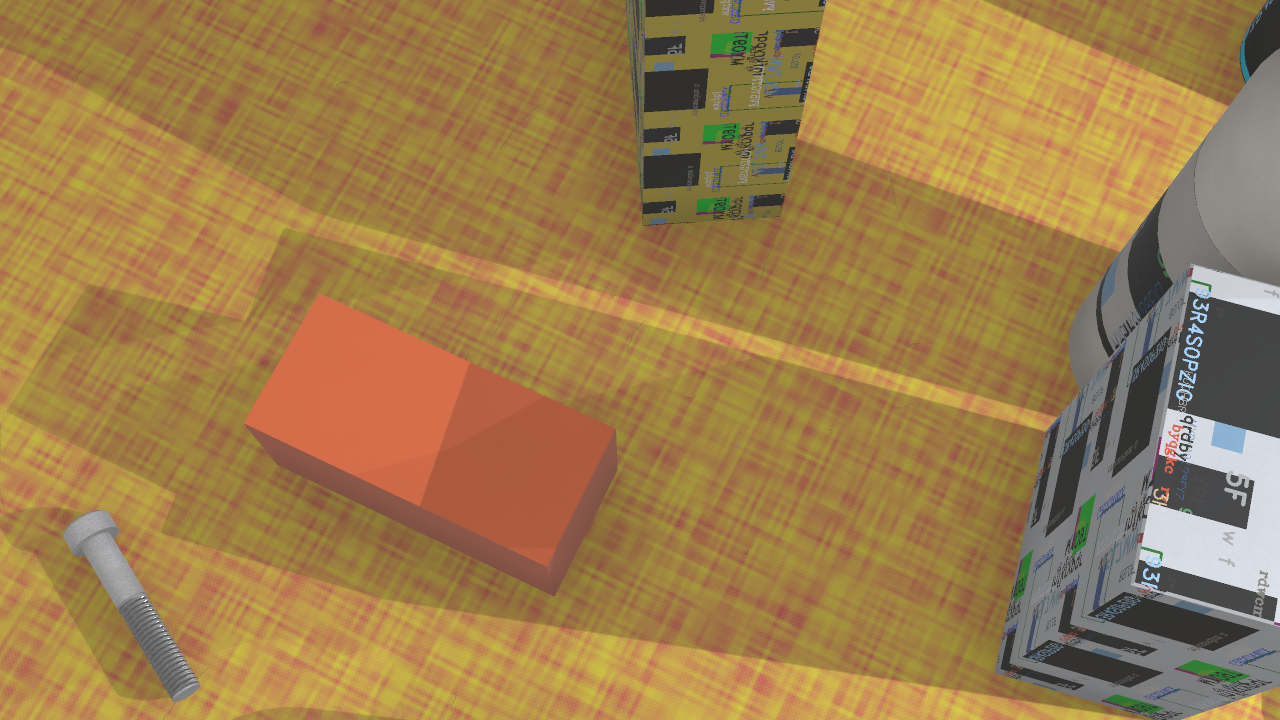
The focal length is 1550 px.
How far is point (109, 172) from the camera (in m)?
0.654
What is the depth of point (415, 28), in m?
0.678
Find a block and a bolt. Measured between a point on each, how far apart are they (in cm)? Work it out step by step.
Block: pixel (436, 443), depth: about 55.7 cm
Bolt: pixel (131, 600), depth: about 58.0 cm
Difference in the image plane: about 13.2 cm
Depth difference = 58.0 - 55.7 = 2.3 cm
Total distance = sqrt(difference in the image plane^2 + depth difference^2) = sqrt(13.2^2 + 2.3^2) = 13.4 cm
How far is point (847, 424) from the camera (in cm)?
61.8
